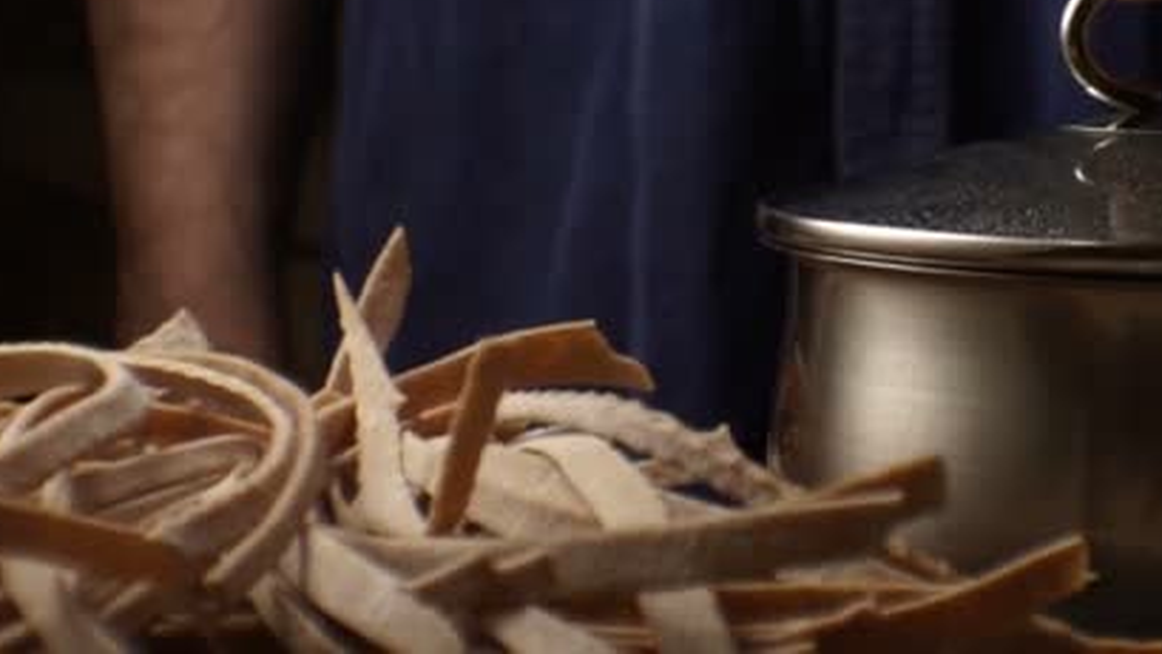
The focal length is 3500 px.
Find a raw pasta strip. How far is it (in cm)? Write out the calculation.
Position in the image: (688, 550)
Endpoints: (416, 590), (904, 516)
Span in the image = sqrt((904 - 416)^2 + (590 - 516)^2) = 494 px
Actual span: about 9.1 cm
Distance = focal length * actual span / span in the image = 3500 * 9.1 / 494 = 64.5 cm
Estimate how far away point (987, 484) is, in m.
0.79
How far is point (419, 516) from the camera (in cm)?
67.3
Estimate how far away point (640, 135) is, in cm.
131.3
